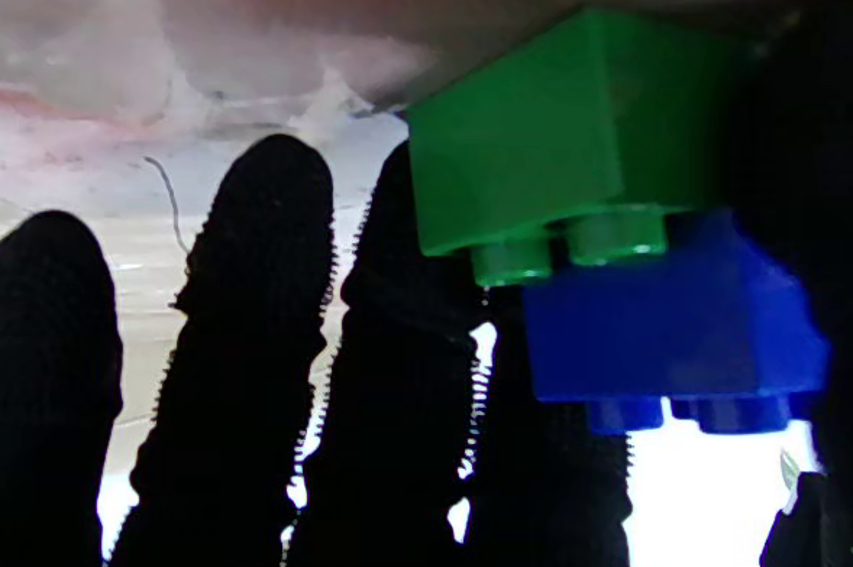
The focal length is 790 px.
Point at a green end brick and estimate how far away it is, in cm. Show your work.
Position in the image: (562, 146)
Endpoints: (412, 174), (716, 113)
Span in pixels = √((716 - 412)² + (174 - 113)²) = 310 px
True span ≈ 3.4 cm
Distance from the camera = focal length × true span / span in pixels = 790 × 3.4 / 310 = 8.7 cm
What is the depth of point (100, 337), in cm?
11.1
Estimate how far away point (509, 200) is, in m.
0.086
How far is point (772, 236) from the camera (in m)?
0.071
